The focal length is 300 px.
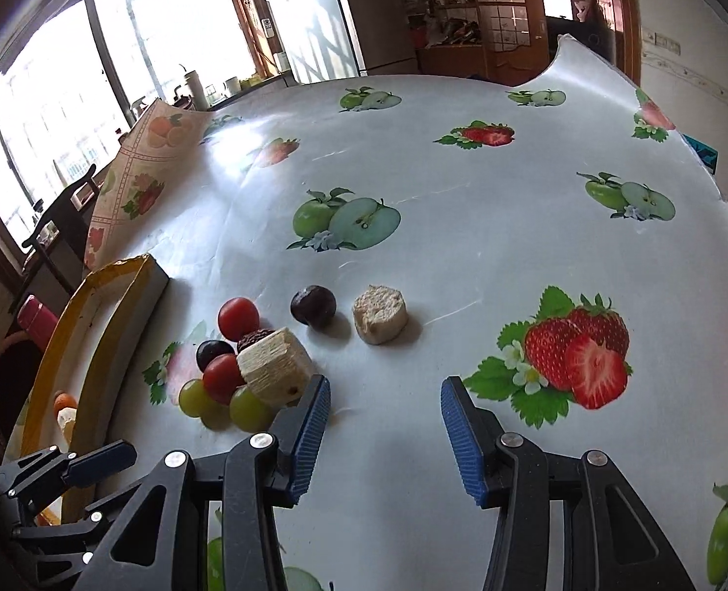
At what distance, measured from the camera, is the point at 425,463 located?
112mm

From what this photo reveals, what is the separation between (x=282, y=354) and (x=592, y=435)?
14.7cm

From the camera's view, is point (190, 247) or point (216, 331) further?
point (190, 247)

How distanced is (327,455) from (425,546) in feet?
0.207

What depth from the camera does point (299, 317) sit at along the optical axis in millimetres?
180

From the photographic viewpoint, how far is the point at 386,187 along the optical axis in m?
0.252

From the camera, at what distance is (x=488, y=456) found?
6.7cm

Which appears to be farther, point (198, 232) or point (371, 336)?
point (198, 232)

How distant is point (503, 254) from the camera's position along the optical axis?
0.571 feet

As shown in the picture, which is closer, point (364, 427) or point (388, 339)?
point (364, 427)

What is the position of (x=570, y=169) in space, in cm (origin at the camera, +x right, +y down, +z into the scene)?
(18.5, -11.7, 20.9)

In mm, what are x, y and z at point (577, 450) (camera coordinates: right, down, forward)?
(87, 63, 88)

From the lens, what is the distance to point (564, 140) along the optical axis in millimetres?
241

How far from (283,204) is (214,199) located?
11.4 cm

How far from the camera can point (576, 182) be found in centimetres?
19.6

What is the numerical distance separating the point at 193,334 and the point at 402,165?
0.783ft

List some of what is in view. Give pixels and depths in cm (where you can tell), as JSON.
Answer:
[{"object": "tray", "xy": [105, 321]}, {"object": "pale angular chunk", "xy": [277, 373], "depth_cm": 13.8}]

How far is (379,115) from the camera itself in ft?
1.131
